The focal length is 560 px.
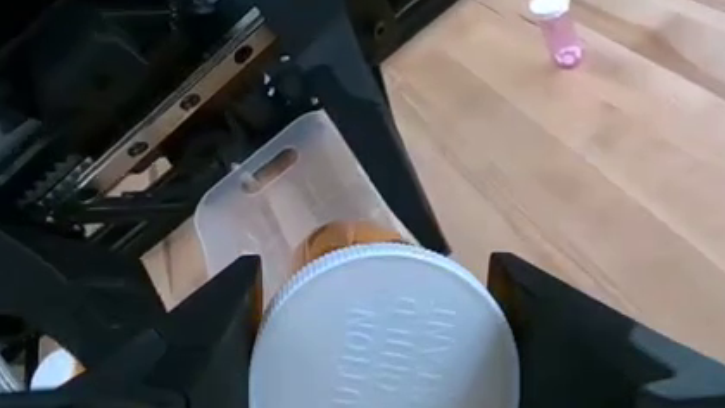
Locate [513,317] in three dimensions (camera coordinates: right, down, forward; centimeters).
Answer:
(2.5, 1.9, 9.4)

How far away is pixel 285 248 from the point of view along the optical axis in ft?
1.62

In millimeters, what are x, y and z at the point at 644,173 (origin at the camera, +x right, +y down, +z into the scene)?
(184, -20, 375)

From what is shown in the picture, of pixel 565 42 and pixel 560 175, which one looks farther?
pixel 565 42

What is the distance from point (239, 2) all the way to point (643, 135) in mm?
326

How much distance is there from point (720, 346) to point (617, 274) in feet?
0.21

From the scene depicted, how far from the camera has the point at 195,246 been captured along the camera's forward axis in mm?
566

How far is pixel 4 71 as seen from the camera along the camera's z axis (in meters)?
0.13

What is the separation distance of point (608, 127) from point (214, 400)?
0.39 metres

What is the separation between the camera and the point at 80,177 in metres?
0.15

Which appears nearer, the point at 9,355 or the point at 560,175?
the point at 560,175

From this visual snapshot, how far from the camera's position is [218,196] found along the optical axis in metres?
0.47

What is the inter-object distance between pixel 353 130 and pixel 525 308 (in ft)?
0.30

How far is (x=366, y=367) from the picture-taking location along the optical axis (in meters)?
0.09

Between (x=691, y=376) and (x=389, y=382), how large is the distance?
4.3 cm

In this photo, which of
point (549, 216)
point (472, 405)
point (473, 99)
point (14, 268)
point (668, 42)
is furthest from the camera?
point (473, 99)

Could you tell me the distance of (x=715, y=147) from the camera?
36.1 cm

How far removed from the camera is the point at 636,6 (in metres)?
0.46

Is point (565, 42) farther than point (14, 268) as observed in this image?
Yes

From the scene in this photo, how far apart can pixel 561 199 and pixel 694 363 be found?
1.125 feet

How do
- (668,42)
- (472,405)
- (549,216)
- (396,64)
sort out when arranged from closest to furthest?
(472,405)
(549,216)
(668,42)
(396,64)

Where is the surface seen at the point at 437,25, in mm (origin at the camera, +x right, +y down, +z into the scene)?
(76, -183, 570)

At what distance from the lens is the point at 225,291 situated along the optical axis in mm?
88
